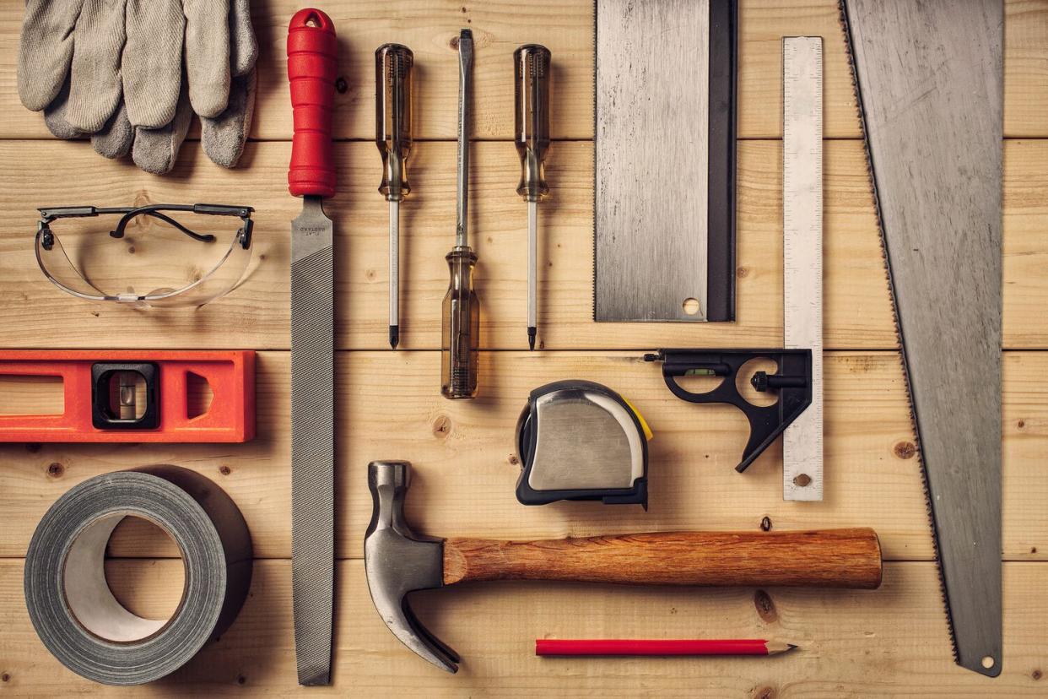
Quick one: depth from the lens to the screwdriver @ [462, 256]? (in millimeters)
532mm
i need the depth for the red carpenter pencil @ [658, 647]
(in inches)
21.4in
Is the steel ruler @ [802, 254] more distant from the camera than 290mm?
yes
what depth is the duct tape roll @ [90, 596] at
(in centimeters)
53.8cm
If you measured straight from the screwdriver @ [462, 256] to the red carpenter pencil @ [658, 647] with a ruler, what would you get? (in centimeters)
28.8cm
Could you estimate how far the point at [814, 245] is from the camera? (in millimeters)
549mm
